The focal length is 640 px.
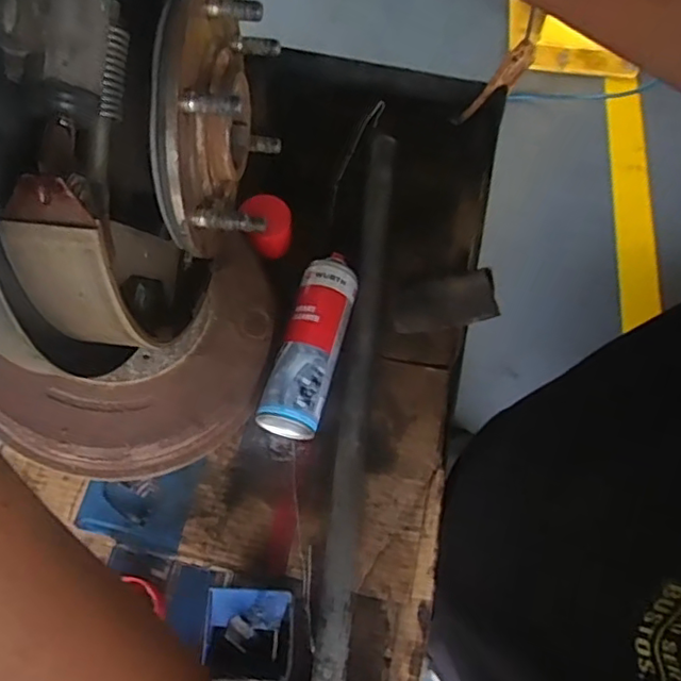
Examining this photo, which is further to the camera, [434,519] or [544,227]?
[544,227]

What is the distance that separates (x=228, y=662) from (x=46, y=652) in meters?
0.39

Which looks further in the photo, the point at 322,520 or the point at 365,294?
the point at 365,294

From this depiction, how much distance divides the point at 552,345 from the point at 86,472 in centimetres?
134.7

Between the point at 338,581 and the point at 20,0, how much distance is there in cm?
53.3

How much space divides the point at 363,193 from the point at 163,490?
1.431ft

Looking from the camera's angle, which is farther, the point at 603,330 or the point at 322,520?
the point at 603,330

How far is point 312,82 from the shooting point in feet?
3.04

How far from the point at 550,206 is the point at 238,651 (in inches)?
57.76

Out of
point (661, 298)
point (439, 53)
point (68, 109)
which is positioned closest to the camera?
point (68, 109)

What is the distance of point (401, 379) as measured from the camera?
2.454 ft

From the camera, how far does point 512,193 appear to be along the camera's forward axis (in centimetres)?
169.4

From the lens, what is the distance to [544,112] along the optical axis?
5.324ft

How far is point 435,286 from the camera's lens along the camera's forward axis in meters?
0.77

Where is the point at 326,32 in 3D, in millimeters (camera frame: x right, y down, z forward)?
(-19, -418, 869)

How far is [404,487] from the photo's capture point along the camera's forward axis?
69.1 cm

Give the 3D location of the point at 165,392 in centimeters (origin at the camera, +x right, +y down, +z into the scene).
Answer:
(-17.0, 5.0, 62.4)

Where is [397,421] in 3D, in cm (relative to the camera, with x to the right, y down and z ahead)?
(6.5, 9.2, 72.7)

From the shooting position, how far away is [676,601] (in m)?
0.26

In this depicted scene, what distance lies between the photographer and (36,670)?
192 millimetres

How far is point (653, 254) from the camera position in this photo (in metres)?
1.91

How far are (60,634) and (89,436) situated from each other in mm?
432

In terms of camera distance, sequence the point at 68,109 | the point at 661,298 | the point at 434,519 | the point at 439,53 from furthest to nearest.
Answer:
the point at 661,298 > the point at 439,53 > the point at 434,519 > the point at 68,109
